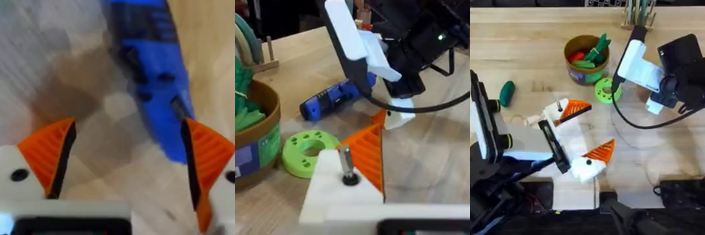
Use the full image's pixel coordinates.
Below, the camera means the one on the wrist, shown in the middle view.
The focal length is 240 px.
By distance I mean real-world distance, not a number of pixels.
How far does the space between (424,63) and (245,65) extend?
41.0 cm

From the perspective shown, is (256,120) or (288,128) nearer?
(256,120)

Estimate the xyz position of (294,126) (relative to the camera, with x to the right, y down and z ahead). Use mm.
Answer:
(-101, 16, 441)

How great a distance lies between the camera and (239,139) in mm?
272

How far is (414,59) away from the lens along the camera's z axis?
341mm

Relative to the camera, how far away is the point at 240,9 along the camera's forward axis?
58.27 inches

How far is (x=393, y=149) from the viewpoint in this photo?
409mm

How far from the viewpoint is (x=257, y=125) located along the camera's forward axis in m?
0.282

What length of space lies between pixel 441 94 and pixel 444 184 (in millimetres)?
299

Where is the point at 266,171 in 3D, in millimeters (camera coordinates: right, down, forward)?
(-115, 74, 339)

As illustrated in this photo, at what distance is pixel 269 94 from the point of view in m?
0.355

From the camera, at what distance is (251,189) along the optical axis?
0.329m

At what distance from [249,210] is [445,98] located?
0.475 m

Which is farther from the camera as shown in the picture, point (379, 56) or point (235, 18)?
point (235, 18)

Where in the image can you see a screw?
(347, 162)

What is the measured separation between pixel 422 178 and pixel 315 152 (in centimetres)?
17.3

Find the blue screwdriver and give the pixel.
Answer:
[334,98]

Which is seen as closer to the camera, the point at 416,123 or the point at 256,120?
the point at 256,120

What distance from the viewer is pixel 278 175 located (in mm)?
350
